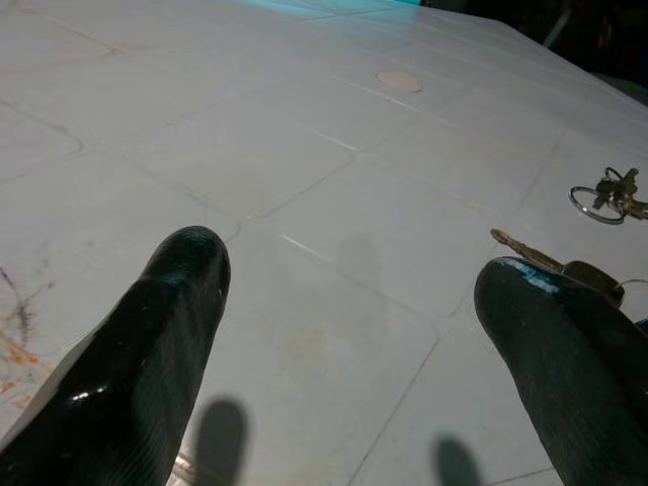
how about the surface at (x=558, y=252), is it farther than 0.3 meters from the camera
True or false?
False
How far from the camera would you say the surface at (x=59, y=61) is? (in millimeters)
Roughly 303 millimeters from the viewpoint.
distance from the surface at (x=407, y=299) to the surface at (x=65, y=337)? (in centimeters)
Around 14.4 centimeters, point to point.
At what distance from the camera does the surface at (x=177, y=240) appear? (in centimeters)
9.0 centimeters from the camera.
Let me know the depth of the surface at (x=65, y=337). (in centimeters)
Roughly 15.0 centimeters from the viewpoint.
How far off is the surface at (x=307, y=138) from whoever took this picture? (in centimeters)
29.3 centimeters or so.
